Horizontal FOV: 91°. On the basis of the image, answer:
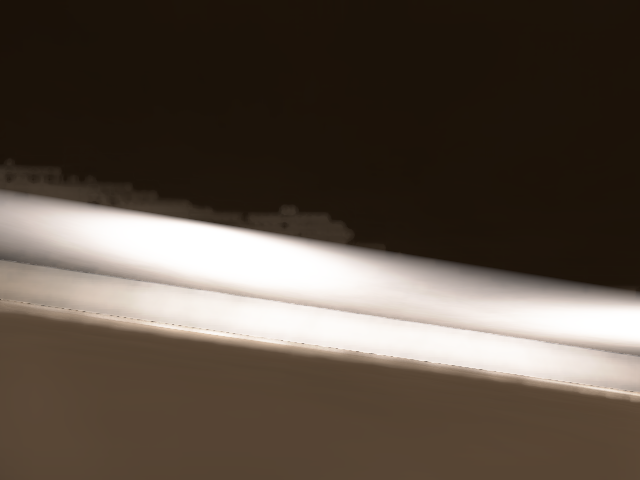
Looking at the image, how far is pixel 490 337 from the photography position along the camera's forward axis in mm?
1060

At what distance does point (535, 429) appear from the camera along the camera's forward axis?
0.053 m

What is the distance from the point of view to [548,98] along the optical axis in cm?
13.4

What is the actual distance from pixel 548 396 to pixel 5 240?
0.919 m

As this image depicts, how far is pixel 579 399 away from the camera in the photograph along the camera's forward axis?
0.523ft

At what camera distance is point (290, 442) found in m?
0.028

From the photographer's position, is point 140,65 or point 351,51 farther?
point 140,65

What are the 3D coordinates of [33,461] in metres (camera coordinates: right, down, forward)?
(-0.016, 0.013, 0.018)

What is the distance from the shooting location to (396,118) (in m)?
0.158

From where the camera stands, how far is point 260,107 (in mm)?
164

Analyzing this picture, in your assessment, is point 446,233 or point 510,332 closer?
point 446,233

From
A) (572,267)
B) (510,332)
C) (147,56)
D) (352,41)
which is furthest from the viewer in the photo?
(510,332)

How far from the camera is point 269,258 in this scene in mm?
481

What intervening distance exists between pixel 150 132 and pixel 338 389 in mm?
201

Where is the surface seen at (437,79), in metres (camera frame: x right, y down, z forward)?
(0.049, -0.068, 0.133)

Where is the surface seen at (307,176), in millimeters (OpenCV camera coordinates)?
(-9, -46, 226)

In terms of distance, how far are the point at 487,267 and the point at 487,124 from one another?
26.2cm

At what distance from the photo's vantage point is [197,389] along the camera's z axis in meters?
0.045

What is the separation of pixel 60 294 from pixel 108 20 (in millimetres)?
1146

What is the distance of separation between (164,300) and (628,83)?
110.2cm

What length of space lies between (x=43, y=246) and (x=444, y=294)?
0.811 m

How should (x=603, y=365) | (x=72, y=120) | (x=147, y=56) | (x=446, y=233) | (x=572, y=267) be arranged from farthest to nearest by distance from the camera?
(x=603, y=365)
(x=572, y=267)
(x=446, y=233)
(x=72, y=120)
(x=147, y=56)
